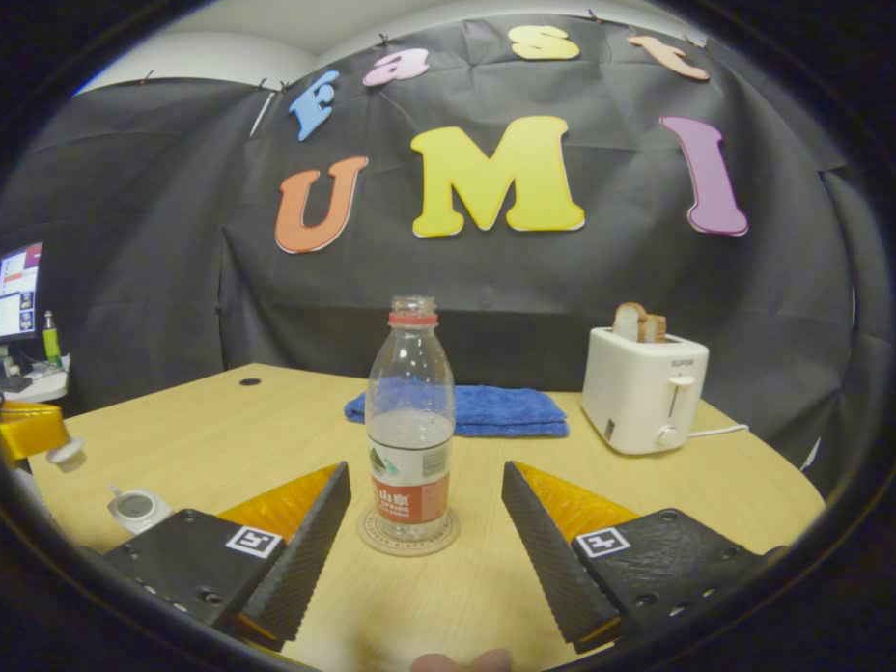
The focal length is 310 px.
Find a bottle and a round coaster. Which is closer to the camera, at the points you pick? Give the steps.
Bottle: at (408, 405), depth ≈ 18.0 cm
Round coaster: at (374, 538), depth ≈ 20.7 cm
Depths: 18.0 < 20.7
Closer: bottle
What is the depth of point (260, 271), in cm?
86.9
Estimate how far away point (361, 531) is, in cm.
21.5
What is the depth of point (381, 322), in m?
0.70
